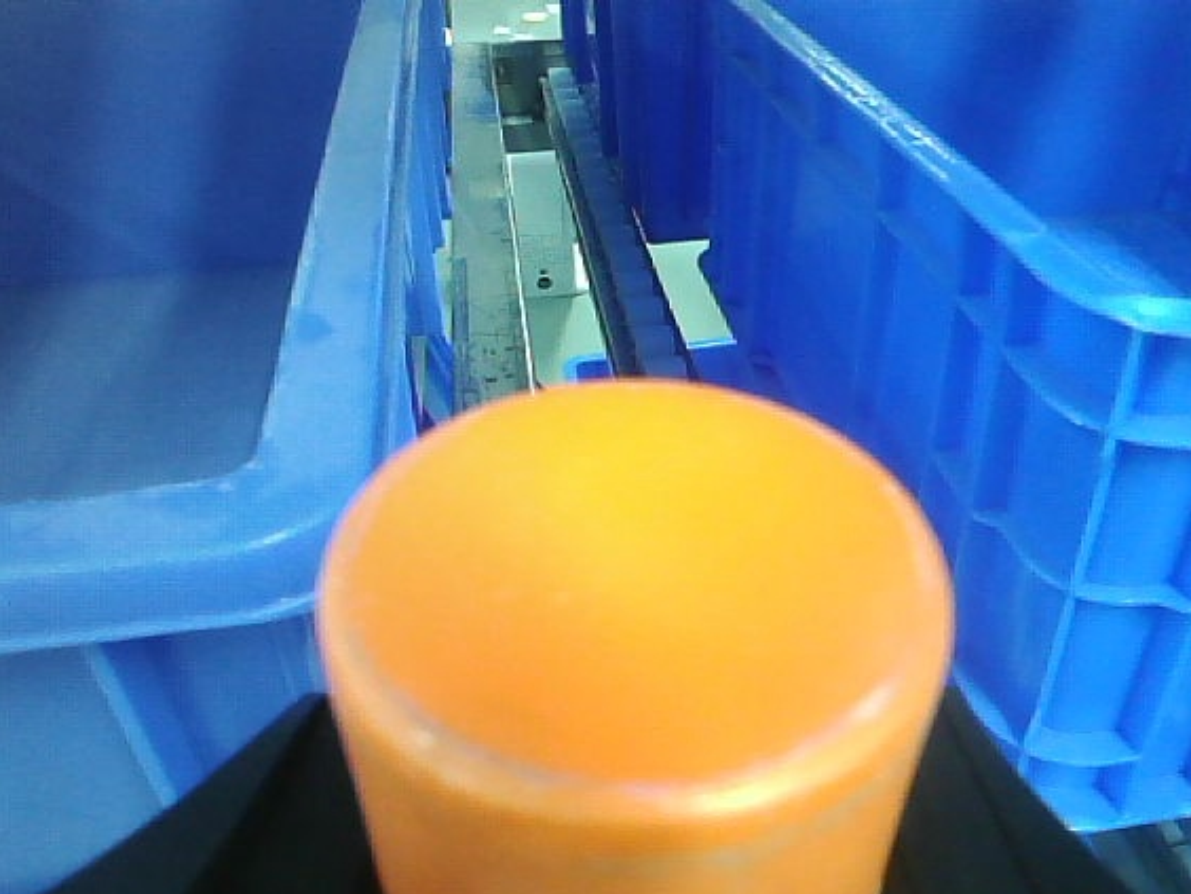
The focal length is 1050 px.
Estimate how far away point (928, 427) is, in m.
0.30
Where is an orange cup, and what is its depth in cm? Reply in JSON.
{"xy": [632, 618], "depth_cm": 7.3}
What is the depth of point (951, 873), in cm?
7.7
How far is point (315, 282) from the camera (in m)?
0.20
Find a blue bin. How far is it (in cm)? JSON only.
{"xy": [201, 189], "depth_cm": 53.0}
